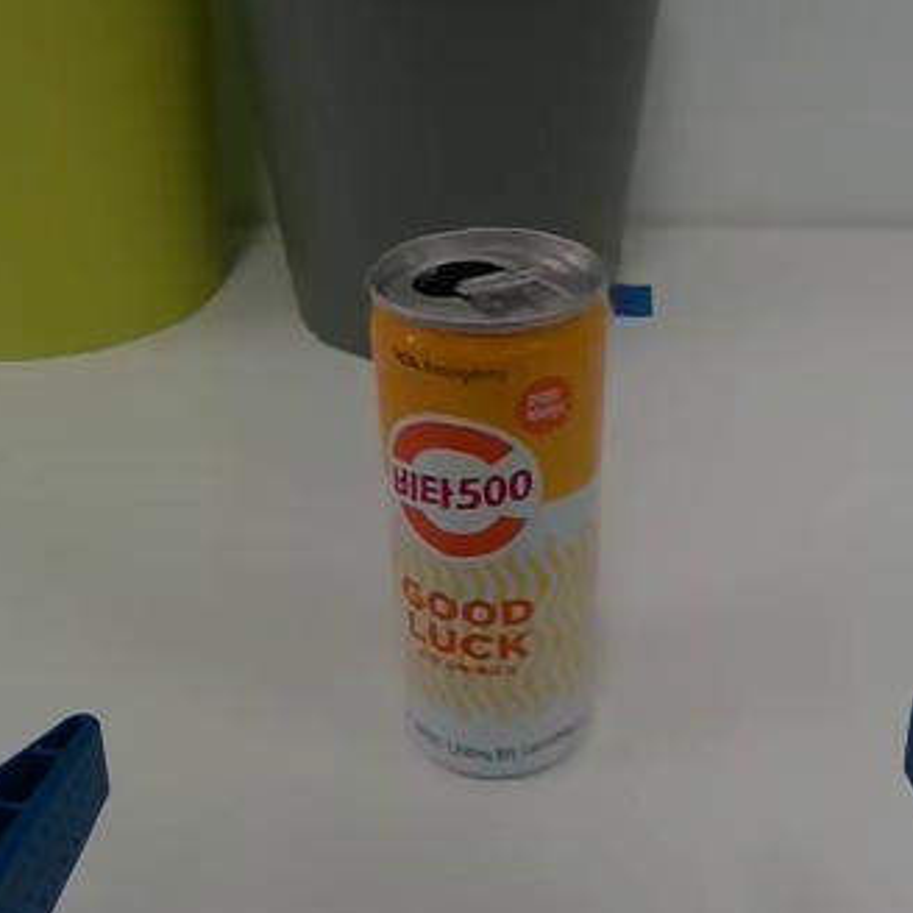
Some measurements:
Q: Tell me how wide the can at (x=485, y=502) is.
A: ~0.046 meters
